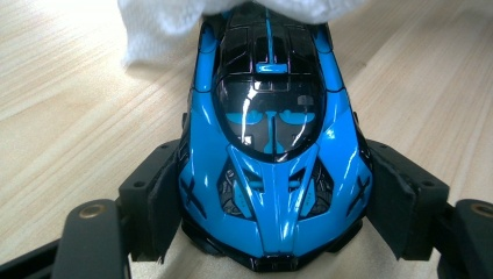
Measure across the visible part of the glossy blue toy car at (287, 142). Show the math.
Real size ≈ 6.1 cm
Edge pixels: (184, 122), (370, 159)
Size in pixels = √((370 - 184)² + (159 - 122)²) = 190 px
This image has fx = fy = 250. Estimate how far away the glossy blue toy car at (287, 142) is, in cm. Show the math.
Depth = focal length × real size / size in pixels = 250 × 6.1 / 190 = 8.0 cm
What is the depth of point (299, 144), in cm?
8.1
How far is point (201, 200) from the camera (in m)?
0.074
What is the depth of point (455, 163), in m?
0.113
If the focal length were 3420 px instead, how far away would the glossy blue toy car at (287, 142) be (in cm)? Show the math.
Depth = focal length × real size / size in pixels = 3420 × 6.1 / 190 = 109.8 cm
